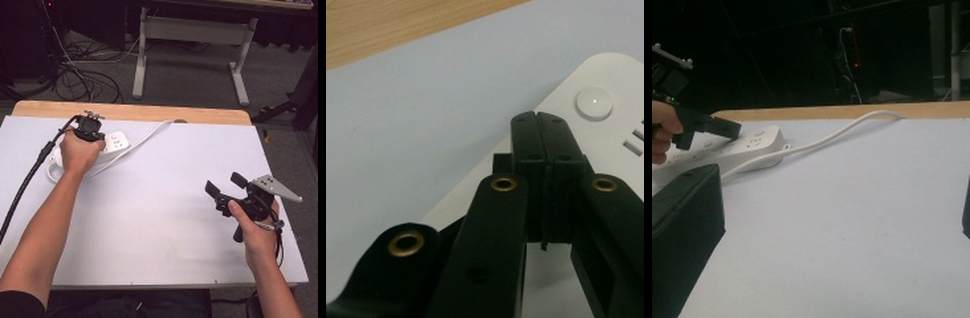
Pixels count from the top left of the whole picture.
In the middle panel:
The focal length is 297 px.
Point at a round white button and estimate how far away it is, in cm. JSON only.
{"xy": [594, 103], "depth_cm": 12.1}
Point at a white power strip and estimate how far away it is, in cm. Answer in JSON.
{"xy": [636, 146], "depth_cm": 11.4}
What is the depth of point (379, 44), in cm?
20.7
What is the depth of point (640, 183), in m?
0.108
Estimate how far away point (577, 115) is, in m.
0.121
